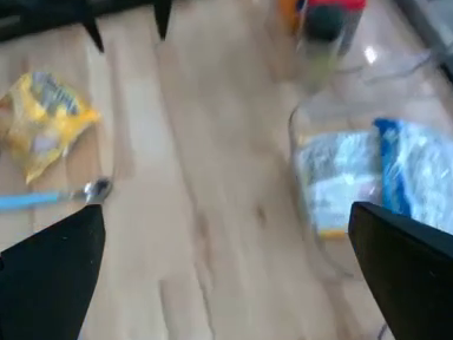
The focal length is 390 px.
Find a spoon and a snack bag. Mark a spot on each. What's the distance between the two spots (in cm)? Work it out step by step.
Spoon: at (91, 195), depth ≈ 45.5 cm
Snack bag: at (41, 118), depth ≈ 46.8 cm
Difference in the image plane ≈ 11.3 cm
Depth difference = 46.8 - 45.5 = 1.3 cm
Distance = √(difference in the image plane² + depth difference²) = √(11.3² + 1.3²) = 11.4 cm
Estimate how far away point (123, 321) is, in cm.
39.3
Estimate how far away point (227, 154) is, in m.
0.467
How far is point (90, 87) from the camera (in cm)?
53.5
